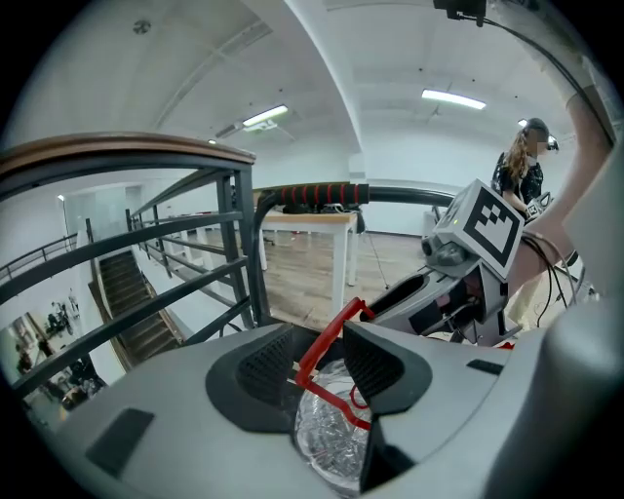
which one is more distant the spot at pixel (329, 145) or the spot at pixel (418, 138)
1) the spot at pixel (418, 138)
2) the spot at pixel (329, 145)
2
How far off is the spot at pixel (392, 205) from whoever took this picture?
1) 2.0 m
2) 10.9 m
3) 3.5 m
4) 6.2 m
3
I need to know which of the spot at pixel (437, 211) and the spot at pixel (252, 187) is farther from the camera.
1) the spot at pixel (252, 187)
2) the spot at pixel (437, 211)
2
Guess how far the spot at pixel (306, 249) is from the lens.
1) 2.7 m
2) 4.6 m
1
